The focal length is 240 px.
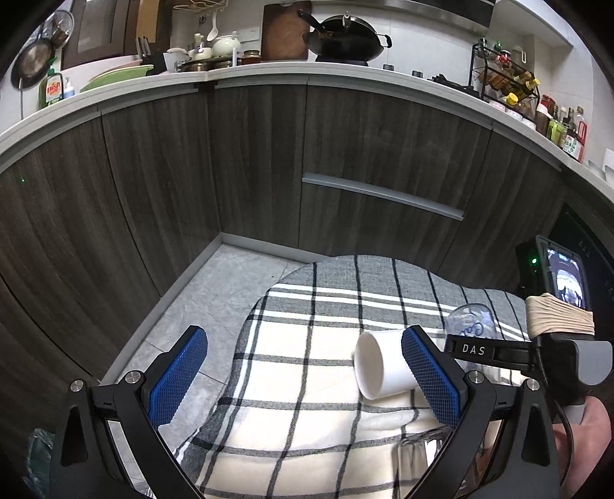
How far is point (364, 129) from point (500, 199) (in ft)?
1.753

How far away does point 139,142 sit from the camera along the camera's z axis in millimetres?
487

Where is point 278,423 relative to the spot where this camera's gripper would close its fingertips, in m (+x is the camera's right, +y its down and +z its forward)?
(-0.025, 0.123, 0.057)

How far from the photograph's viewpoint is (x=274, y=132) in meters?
0.719

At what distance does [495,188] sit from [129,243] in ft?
3.908

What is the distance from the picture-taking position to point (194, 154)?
2.429ft

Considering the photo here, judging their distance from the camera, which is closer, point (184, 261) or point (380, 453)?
point (380, 453)

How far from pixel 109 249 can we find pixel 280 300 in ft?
1.800

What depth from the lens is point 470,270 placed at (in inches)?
31.54

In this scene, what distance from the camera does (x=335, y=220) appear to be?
870 millimetres

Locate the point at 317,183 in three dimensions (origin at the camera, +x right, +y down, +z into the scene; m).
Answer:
(0.045, -0.268, 0.795)

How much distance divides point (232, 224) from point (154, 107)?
0.642m

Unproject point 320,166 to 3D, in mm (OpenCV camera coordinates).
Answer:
(54, -319, 756)

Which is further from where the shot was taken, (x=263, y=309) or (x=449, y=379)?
(x=263, y=309)

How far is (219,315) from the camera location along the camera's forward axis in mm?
851

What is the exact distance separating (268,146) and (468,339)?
0.808m

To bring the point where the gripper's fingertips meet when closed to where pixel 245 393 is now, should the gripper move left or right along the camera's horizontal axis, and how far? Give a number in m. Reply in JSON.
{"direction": "left", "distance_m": 0.060}

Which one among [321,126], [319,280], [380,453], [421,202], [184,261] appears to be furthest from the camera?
[184,261]

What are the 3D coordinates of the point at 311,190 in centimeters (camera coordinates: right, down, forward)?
(2.4, -24.9, 82.3)

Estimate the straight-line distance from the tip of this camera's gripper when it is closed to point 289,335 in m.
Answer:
0.149

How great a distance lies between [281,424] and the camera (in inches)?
7.35

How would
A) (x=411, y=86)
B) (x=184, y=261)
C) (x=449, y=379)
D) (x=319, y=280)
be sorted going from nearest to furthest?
(x=449, y=379)
(x=319, y=280)
(x=411, y=86)
(x=184, y=261)

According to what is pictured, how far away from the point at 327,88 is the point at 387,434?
0.802 m

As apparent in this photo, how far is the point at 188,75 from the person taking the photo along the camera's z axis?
0.521 meters

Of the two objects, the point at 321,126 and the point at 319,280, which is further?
the point at 321,126

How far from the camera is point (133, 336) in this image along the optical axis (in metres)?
0.626

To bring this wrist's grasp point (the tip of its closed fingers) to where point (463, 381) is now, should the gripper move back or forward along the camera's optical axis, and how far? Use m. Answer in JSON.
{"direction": "back", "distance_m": 0.068}
